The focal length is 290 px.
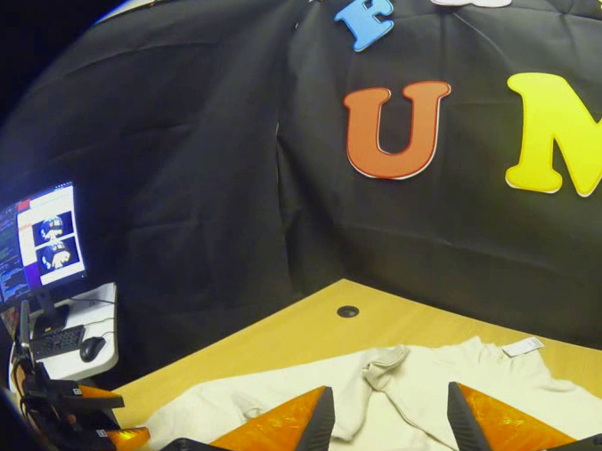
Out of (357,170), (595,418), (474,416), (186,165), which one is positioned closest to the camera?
(474,416)

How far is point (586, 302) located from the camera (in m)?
0.346

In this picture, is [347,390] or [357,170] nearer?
[347,390]

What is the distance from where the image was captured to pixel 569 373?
279 millimetres

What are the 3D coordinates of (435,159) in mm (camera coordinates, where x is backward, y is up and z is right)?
(-596, 184, 295)

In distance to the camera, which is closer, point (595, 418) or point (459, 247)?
point (595, 418)

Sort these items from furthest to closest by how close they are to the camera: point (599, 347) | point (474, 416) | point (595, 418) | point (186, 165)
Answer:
point (186, 165), point (599, 347), point (595, 418), point (474, 416)

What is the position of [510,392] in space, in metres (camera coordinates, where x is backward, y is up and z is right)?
(-0.278, -0.292, 0.306)

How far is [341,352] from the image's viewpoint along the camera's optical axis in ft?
1.710

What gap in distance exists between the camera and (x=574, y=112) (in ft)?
1.070

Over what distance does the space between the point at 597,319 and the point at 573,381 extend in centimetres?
18.6

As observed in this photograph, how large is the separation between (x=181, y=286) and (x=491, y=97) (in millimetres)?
1165

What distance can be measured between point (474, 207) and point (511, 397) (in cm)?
44.8

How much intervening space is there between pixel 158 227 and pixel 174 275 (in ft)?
0.689

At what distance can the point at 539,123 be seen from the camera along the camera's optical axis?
39.4cm

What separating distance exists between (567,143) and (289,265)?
0.949 metres

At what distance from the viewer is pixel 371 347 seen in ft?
1.722

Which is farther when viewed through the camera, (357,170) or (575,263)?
(357,170)

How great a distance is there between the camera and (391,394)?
14.02 inches

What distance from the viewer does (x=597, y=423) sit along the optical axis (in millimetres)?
135

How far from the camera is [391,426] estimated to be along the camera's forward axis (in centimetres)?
29.3

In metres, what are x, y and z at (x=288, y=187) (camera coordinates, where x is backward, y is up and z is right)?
(-0.968, 0.146, -0.045)

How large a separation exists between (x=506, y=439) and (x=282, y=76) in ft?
3.517
